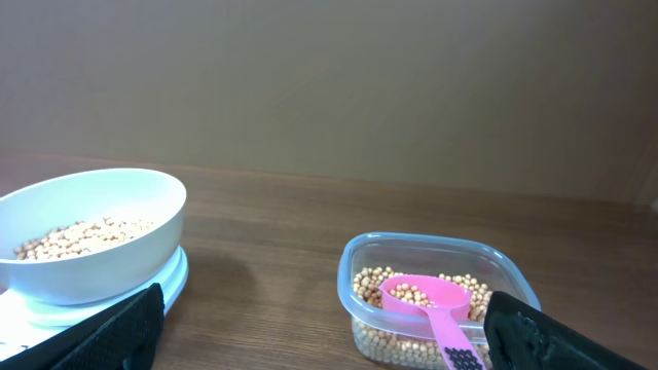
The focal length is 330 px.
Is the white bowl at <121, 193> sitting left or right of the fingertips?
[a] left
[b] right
[a] left

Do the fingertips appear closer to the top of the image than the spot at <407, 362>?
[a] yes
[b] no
[a] yes

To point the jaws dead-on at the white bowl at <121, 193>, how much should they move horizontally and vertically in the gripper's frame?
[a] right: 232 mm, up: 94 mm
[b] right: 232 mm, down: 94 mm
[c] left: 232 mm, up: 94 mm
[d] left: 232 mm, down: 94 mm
[d] left: 232 mm, down: 94 mm

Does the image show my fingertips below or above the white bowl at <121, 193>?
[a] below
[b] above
[a] below

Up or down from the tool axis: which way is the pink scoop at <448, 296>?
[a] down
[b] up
[a] down

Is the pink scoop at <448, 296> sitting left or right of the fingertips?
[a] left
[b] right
[b] right

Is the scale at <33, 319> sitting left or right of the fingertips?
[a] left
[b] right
[a] left

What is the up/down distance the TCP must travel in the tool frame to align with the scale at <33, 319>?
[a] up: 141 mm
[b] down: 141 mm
[b] down: 141 mm

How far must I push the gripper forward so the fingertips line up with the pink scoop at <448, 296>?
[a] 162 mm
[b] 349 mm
[a] 162 mm

